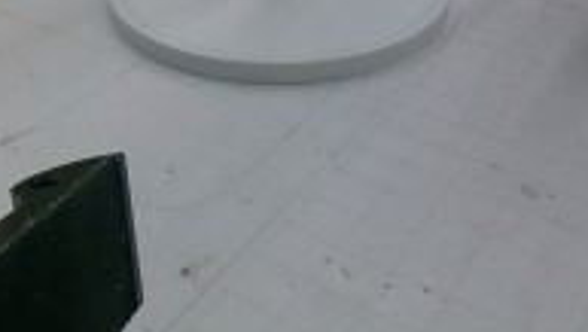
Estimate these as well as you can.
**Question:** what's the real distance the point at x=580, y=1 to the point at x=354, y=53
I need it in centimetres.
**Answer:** 18.3 centimetres.

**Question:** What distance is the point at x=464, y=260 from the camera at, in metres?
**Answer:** 0.256 metres.

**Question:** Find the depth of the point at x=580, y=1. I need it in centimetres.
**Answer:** 42.2 centimetres.

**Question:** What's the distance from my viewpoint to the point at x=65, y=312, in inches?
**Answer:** 3.2 inches.

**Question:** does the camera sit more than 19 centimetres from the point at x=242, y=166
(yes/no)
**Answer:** Yes.

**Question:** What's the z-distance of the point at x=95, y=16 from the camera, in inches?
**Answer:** 16.0 inches.

